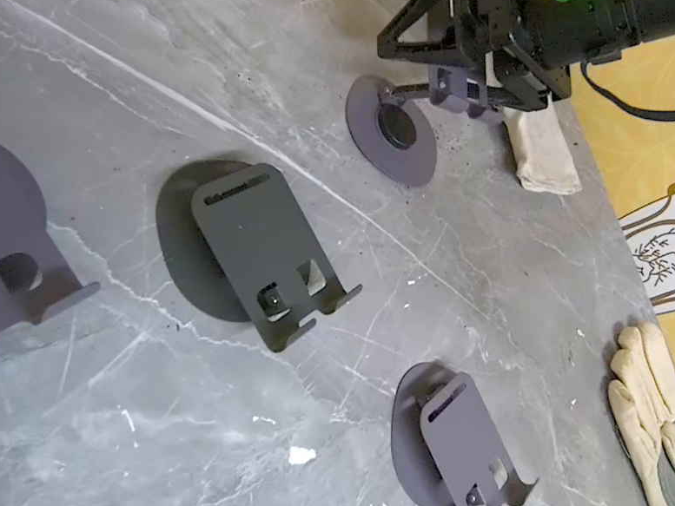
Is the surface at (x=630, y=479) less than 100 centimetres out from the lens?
Yes
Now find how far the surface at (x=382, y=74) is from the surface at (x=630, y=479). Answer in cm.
37.8 centimetres
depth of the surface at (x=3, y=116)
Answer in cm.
26.9 centimetres
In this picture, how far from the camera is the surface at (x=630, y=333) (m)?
0.529 metres
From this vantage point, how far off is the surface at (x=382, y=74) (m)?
0.440 metres
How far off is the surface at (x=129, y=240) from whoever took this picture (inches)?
11.1 inches
